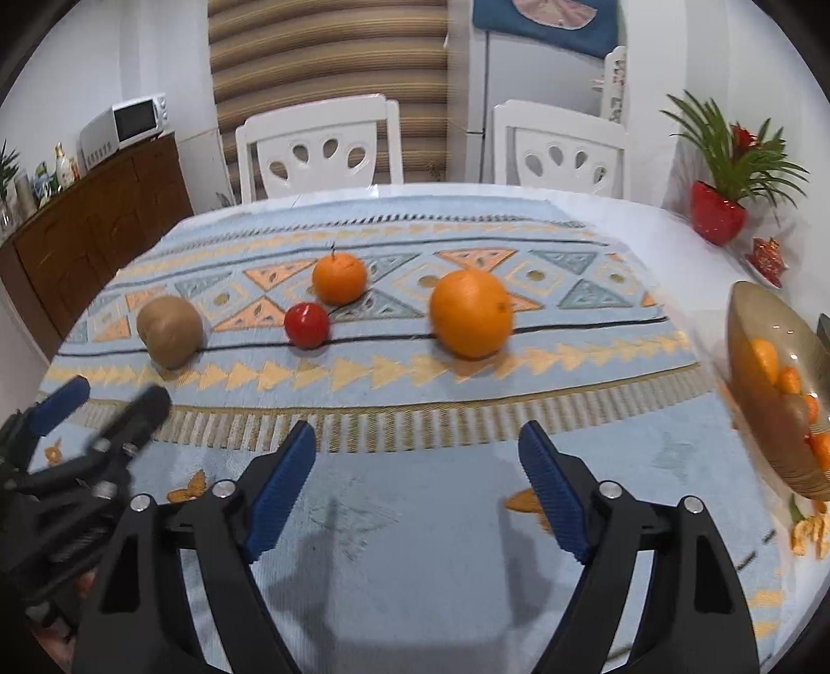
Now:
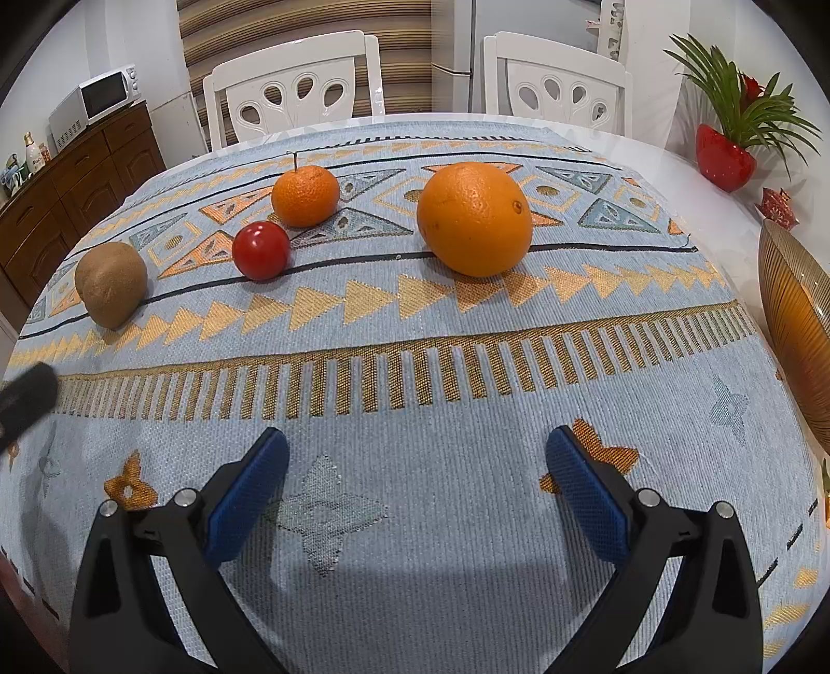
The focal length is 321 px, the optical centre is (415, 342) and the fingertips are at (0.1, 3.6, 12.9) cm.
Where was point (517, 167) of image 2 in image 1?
[513, 252]
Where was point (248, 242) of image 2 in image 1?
[298, 319]
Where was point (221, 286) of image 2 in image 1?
[271, 348]
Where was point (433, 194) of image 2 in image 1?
[440, 296]
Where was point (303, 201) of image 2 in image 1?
[339, 286]
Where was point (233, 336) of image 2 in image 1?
[285, 390]
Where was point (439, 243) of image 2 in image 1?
[443, 331]
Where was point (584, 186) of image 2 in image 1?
[570, 267]
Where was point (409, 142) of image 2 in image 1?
[423, 225]
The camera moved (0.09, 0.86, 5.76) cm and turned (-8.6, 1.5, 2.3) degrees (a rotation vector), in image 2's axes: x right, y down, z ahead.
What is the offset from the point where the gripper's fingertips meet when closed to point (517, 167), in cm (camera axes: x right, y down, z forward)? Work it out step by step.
Match in image 1: (513, 252)
Lens distortion: too large to triangulate
Depth ≈ 23.5 cm
Right of the camera ≈ 8.8 cm
Down from the camera ≈ -15.0 cm
From the fingertips = (right, down, depth) - fingertips = (8.8, -15.0, 23.5) - (0.1, 3.6, 12.9) = (8.7, -18.6, 10.6) cm
Is that point where the fingertips would close? no
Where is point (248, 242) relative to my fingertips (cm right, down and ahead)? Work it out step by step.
Match in image 1: (298, 319)
Lens distortion: too large to triangulate
Depth ≈ 14.5 cm
Right of the camera ≈ -8.6 cm
Down from the camera ≈ -5.2 cm
From the fingertips = (right, down, depth) - fingertips = (-8.6, -5.2, 14.5) - (0.1, 3.6, 12.9) = (-8.7, -8.8, 1.6) cm
Is that point where the fingertips would close? no
